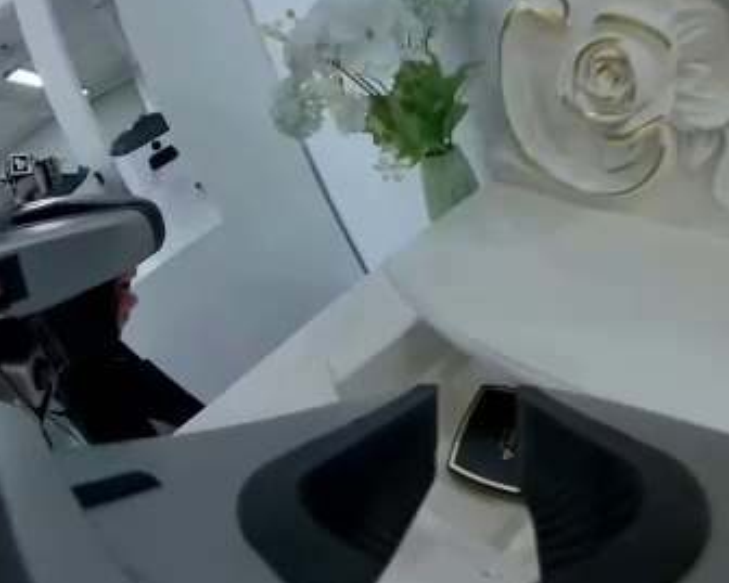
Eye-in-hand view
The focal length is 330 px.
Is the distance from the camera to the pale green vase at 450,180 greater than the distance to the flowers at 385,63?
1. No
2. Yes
2
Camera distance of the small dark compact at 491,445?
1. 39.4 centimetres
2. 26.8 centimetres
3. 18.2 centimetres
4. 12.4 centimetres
3
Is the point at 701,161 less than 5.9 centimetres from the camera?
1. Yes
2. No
2
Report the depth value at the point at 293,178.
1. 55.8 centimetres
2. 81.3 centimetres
2
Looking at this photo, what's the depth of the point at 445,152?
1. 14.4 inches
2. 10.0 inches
2
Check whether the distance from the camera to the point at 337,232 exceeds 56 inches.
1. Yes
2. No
2
